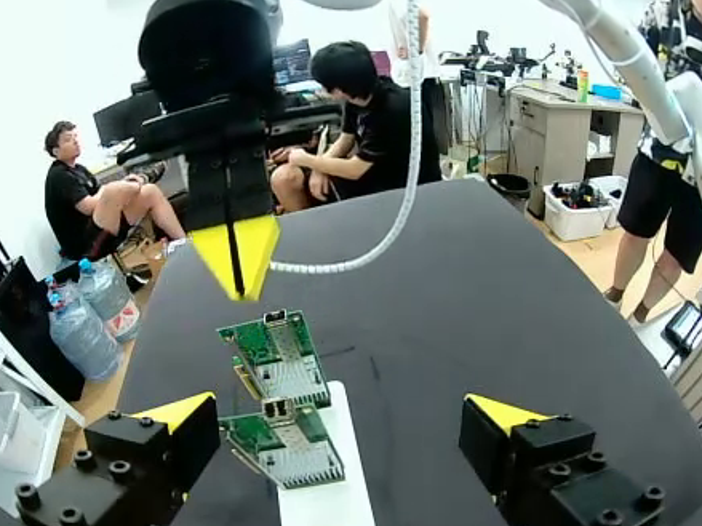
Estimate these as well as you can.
Input: what depth is the little metal network port at [274, 318] at
Answer in inches.
Output: 9.0
Input: Tell me the distance from the viewpoint to the spot at pixel [247, 358]. Answer in inches.
Output: 9.7
Input: In this picture, how far from the camera is the spot at pixel [365, 34] (inches)?
Output: 91.2
